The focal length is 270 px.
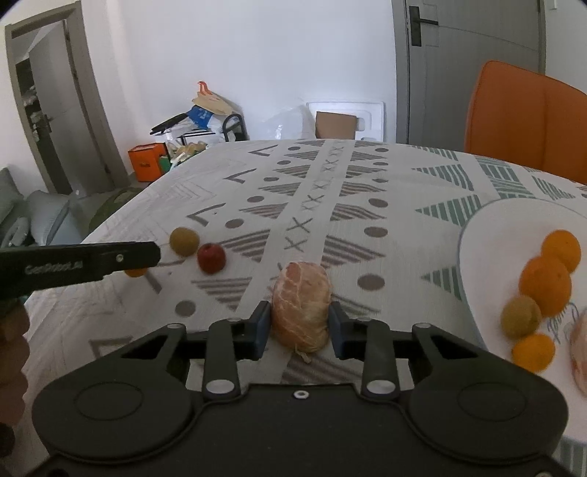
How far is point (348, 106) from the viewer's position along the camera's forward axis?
1439 millimetres

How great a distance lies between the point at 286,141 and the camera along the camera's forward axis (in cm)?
42.5

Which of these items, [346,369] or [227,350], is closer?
[227,350]

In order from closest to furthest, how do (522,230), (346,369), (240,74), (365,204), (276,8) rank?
(346,369) → (522,230) → (365,204) → (276,8) → (240,74)

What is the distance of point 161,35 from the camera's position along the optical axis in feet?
4.652

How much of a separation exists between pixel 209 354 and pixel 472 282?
0.463 feet

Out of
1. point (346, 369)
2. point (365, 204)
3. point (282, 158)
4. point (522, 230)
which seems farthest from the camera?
point (282, 158)

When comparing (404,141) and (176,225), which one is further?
(404,141)

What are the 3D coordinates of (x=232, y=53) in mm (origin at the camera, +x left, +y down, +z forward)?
(453, -1237, 1432)

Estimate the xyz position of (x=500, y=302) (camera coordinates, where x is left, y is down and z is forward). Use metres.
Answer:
(-0.131, 0.039, 0.142)

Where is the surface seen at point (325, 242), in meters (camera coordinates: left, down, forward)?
(-0.019, 0.000, 0.220)

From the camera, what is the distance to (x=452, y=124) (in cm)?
127.7

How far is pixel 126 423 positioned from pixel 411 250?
0.677ft

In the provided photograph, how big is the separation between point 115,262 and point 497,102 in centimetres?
67.6

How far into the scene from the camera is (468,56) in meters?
0.991

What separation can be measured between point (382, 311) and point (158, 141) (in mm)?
2072

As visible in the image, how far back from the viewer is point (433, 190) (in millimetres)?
263

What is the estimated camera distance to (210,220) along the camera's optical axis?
26.7cm

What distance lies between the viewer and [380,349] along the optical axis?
0.244 ft

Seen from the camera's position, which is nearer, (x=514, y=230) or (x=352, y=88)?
(x=514, y=230)

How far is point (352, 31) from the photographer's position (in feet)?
3.766

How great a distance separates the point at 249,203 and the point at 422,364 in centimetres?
24.4

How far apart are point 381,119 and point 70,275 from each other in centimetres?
160.7
